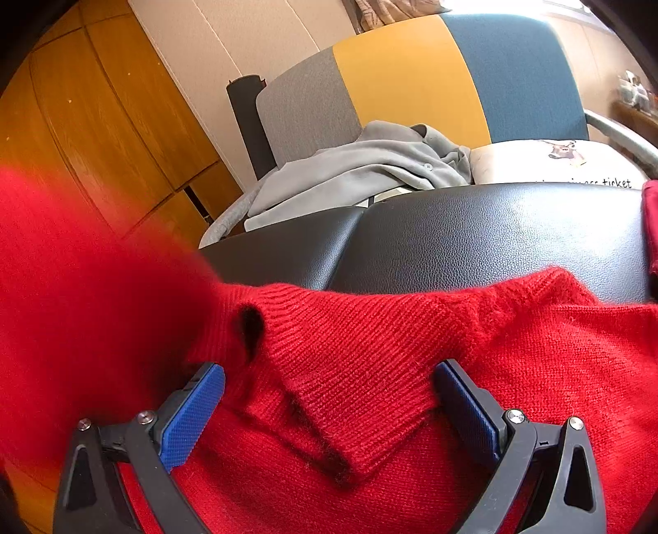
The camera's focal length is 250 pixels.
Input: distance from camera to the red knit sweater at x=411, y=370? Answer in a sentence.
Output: The red knit sweater at x=411, y=370 is at a depth of 0.105 m.
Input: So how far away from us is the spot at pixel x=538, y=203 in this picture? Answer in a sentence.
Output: The distance from the camera to the spot at pixel x=538, y=203 is 0.172 m.
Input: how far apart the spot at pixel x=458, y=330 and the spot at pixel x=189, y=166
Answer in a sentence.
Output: Going straight from the spot at pixel x=458, y=330 to the spot at pixel x=189, y=166 covers 1.371 m.
